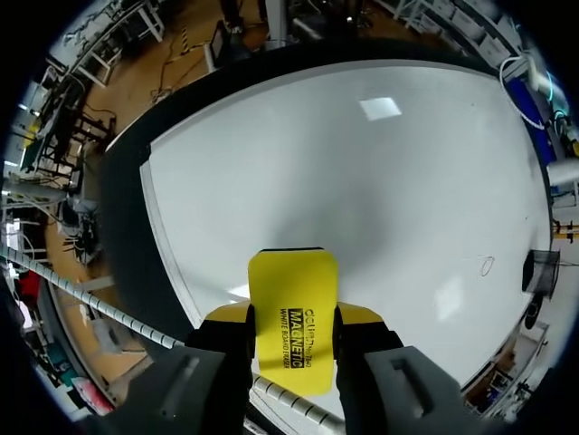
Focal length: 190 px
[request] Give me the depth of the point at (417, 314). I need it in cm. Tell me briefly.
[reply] The point at (417, 314) is at a depth of 15.4 centimeters.
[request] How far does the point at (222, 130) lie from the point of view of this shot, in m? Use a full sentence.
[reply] From the viewpoint of this photo, the point at (222, 130) is 0.165 meters away.
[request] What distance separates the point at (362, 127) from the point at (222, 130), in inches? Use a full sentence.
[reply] The actual distance between the point at (362, 127) and the point at (222, 130) is close to 5.5 inches.
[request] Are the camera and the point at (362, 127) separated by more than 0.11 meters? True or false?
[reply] true
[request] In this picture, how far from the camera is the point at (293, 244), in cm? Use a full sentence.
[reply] The point at (293, 244) appears at a camera distance of 15.9 centimeters.
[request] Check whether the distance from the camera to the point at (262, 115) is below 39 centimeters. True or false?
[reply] true
